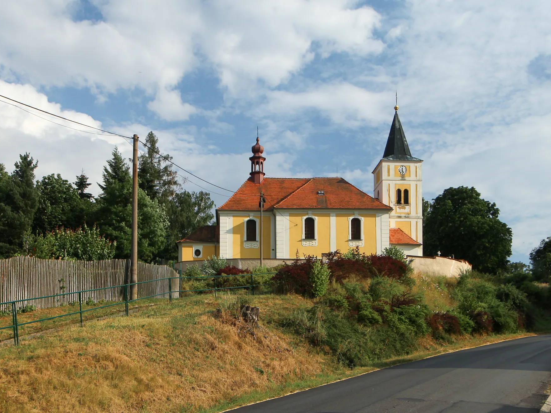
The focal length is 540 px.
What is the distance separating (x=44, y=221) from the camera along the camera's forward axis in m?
47.9

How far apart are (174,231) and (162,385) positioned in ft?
143

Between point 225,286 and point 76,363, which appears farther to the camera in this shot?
point 225,286

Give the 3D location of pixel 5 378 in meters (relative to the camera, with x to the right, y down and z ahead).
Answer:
(-5.28, 3.37, 10.43)

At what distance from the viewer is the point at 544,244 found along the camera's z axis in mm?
53666

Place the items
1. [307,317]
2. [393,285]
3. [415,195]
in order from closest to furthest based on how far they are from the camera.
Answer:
1. [307,317]
2. [393,285]
3. [415,195]

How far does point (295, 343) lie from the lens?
17.6m

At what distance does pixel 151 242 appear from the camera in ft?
153

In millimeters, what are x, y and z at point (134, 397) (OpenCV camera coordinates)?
(-3000, 4077, 11409)

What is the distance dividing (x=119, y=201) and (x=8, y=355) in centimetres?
3651

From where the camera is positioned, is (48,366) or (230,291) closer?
(48,366)

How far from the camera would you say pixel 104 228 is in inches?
1753

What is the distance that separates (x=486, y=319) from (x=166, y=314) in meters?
16.6

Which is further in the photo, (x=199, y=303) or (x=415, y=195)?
(x=415, y=195)

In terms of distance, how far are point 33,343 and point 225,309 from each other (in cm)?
606

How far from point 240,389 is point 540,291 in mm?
34414

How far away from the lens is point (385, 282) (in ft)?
78.9

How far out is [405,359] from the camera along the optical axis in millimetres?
18716

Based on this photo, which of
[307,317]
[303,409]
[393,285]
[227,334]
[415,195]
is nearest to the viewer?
[303,409]

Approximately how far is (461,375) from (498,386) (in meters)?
1.83

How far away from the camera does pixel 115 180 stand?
4967 cm

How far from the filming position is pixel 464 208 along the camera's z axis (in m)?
56.8

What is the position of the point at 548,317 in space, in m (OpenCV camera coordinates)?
(20.24, 8.24, 39.98)
